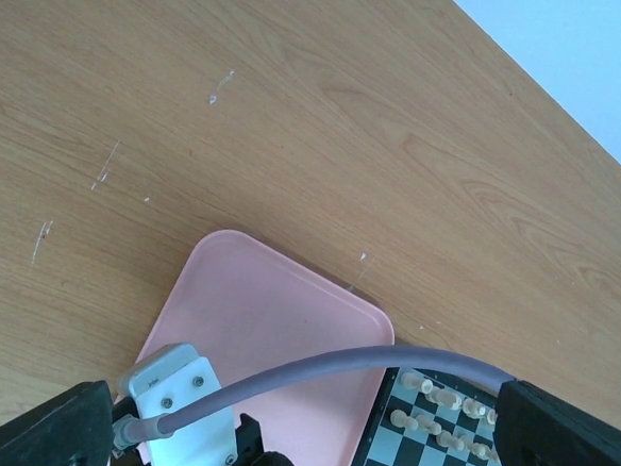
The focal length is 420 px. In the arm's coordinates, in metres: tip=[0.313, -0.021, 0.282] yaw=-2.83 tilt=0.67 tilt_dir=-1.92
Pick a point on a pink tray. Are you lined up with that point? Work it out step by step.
Pink tray: at (254, 311)
Going straight down, the gripper lands at: (159, 325)
Gap right in the image: about 0.081 m
Gap up in the image: about 0.010 m
Image right, in the arm's axes = (cos(yaw), sin(yaw)) = (cos(-2.83), sin(-2.83)) = (-0.952, -0.307)
Image up, in the arm's axes = (-sin(yaw), cos(yaw)) = (0.307, -0.952)
Move = gap right * image right + gap up * image up = 0.081 * (-0.952, -0.307) + 0.010 * (0.307, -0.952) = (-0.074, -0.034) m
New position = tip + move = (0.313, -0.021) + (-0.074, -0.034) = (0.239, -0.055) m
Length of the move = sqrt((-0.074)^2 + (-0.034)^2) = 0.081 m
Lined up (within 0.02 m)? 0.081 >= 0.02, so no
